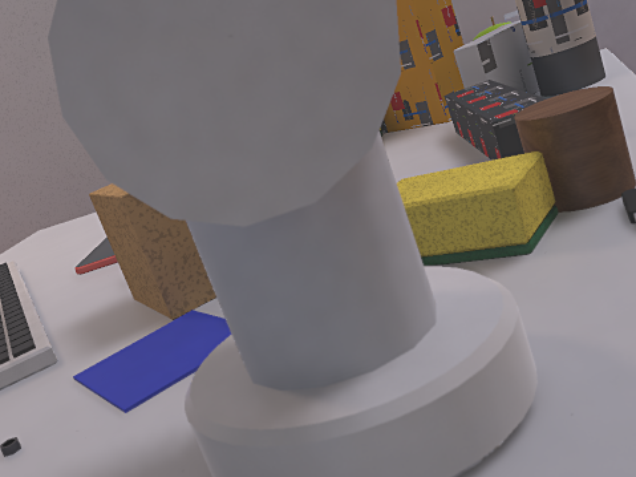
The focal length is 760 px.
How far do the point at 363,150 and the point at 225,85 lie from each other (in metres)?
0.045

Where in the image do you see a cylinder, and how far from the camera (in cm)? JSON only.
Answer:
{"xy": [579, 146], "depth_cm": 43.9}

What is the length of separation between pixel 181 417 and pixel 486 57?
0.525m

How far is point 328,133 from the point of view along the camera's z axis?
22.6 centimetres

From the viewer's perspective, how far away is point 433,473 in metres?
0.247

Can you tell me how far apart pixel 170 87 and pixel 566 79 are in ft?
2.012

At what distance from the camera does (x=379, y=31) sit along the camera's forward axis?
21.9cm

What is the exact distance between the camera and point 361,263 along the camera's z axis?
25.9 cm

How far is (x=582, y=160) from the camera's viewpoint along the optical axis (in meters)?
0.441

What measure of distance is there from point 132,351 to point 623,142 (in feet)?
1.023

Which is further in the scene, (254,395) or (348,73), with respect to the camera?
(254,395)

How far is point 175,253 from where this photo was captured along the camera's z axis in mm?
505

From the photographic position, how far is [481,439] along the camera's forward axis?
0.253 metres

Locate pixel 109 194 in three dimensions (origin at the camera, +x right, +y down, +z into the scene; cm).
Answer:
(-14.4, -3.0, 51.4)

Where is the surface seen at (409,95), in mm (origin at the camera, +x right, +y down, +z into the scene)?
(98, -156, 850)

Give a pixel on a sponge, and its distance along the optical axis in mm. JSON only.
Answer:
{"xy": [479, 210], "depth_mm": 415}

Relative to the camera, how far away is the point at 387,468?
0.799 feet
